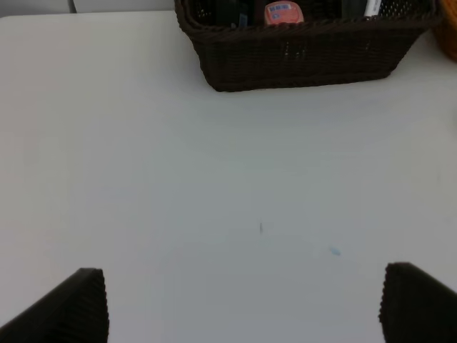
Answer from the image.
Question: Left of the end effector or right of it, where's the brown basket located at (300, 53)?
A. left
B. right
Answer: B.

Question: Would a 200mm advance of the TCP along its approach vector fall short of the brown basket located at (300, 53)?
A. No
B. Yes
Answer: B.

